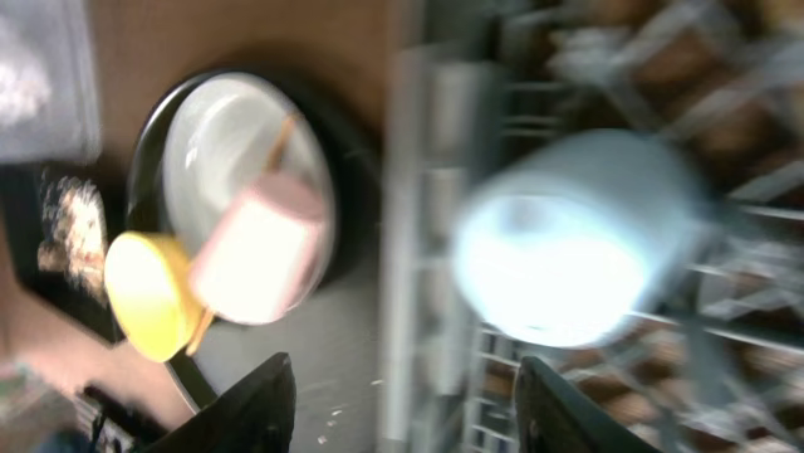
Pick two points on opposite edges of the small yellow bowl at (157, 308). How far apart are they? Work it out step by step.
Physical span ≈ 11.6 cm
Edges: (135, 232), (171, 356)
Apparent span = √((171 − 135)² + (356 − 232)²) = 129 px
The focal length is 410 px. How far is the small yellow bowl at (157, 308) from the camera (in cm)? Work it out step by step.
Depth = focal length × physical span ÷ apparent span = 410 × 11.6 ÷ 129 = 36.9 cm
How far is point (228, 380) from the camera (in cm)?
41.6
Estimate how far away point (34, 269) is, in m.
0.57
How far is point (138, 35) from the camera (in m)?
0.38
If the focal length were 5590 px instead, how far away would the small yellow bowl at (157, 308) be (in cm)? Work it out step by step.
Depth = focal length × physical span ÷ apparent span = 5590 × 11.6 ÷ 129 = 502.7 cm
